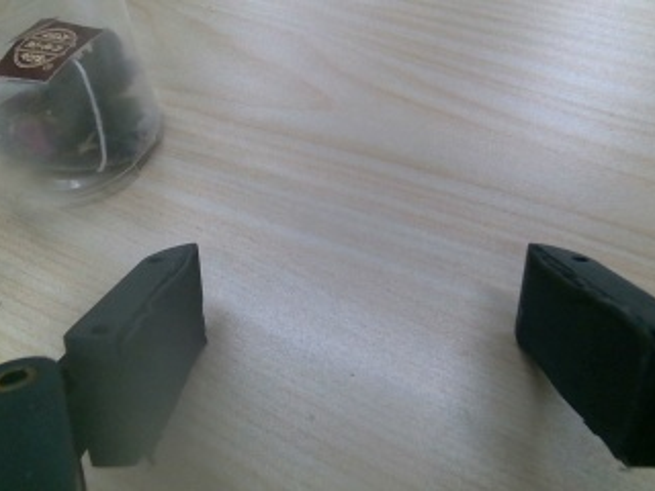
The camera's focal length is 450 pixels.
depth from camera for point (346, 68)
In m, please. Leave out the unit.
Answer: 0.153
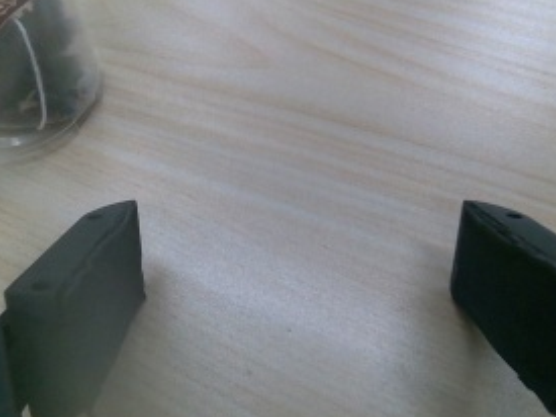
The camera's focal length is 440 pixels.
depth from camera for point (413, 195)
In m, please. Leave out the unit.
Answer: 0.122
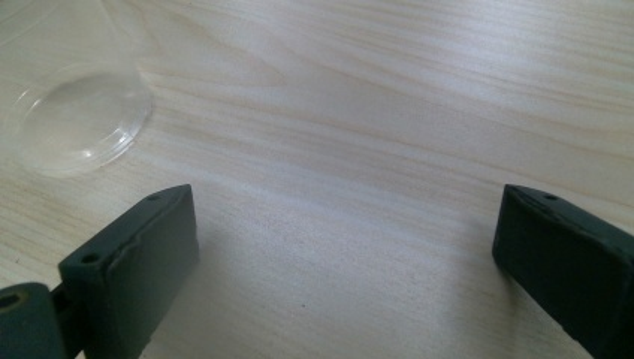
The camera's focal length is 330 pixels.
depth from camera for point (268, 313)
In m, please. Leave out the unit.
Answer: 0.093
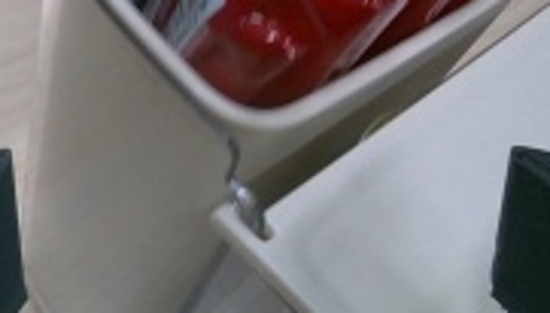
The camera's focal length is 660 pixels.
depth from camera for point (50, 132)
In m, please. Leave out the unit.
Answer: 0.152
